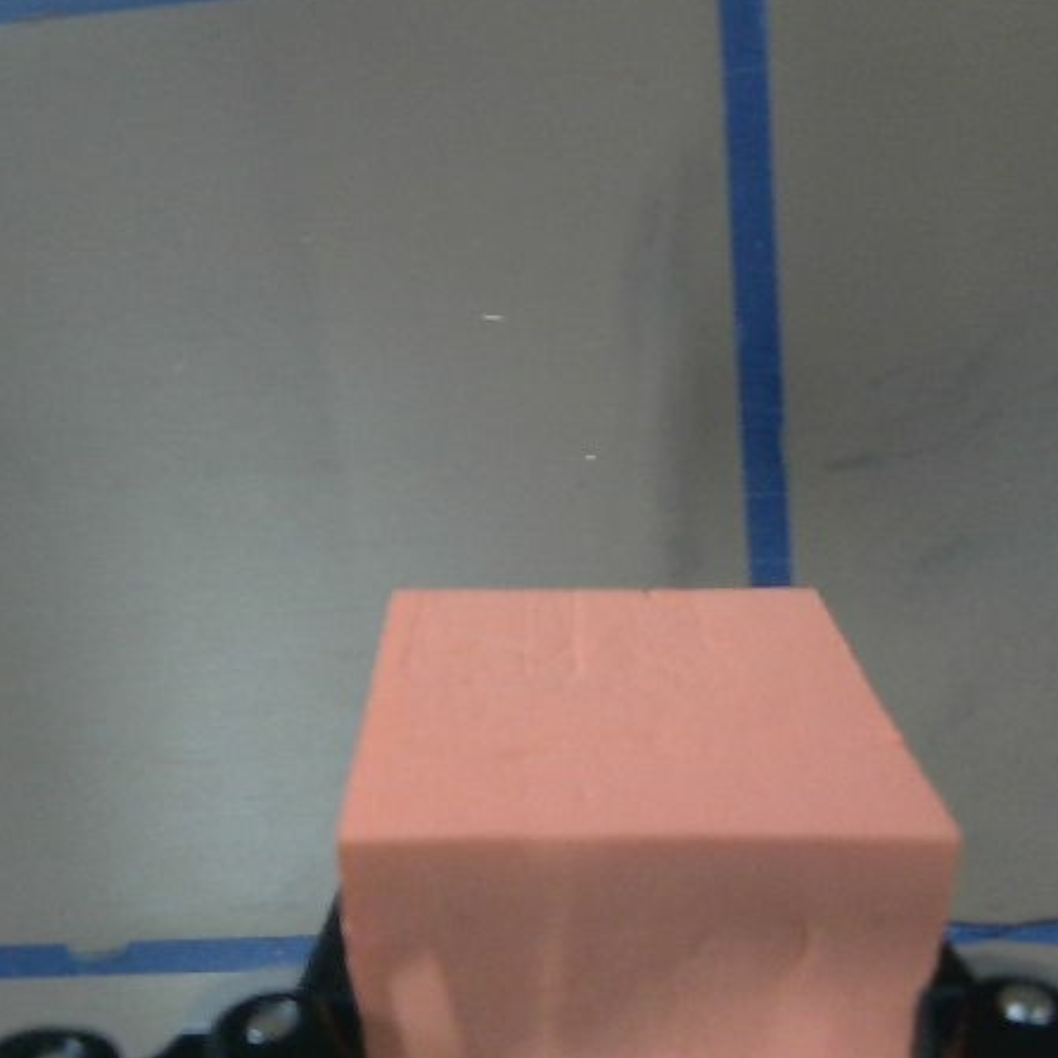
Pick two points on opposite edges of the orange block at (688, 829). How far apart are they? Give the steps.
Actual span ≈ 5.8 cm
Edges: (342, 829), (954, 829)
Span in pixels = 954 − 342 = 612 px
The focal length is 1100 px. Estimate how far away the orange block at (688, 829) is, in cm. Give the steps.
Distance = focal length × actual span / span in pixels = 1100 × 5.8 / 612 = 10.4 cm
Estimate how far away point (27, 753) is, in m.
0.281
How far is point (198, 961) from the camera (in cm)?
29.0
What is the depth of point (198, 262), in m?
0.252
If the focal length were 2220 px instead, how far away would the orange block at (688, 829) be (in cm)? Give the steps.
Distance = focal length × actual span / span in pixels = 2220 × 5.8 / 612 = 21.0 cm
